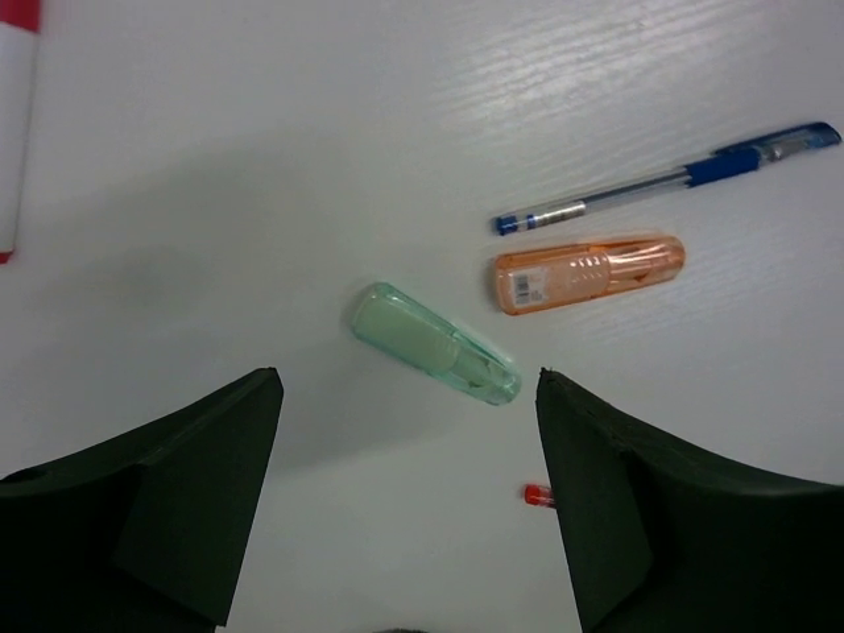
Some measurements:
If the green highlighter seen at (391,322) were pulled directly toward the stubby translucent orange highlighter seen at (561,276), would it move to the right or left in the image?
Right.
Looking from the camera, where would a wedge on the stubby translucent orange highlighter seen at (561,276) stop it from drifting sideways into the green highlighter seen at (391,322), left or right?
Left.
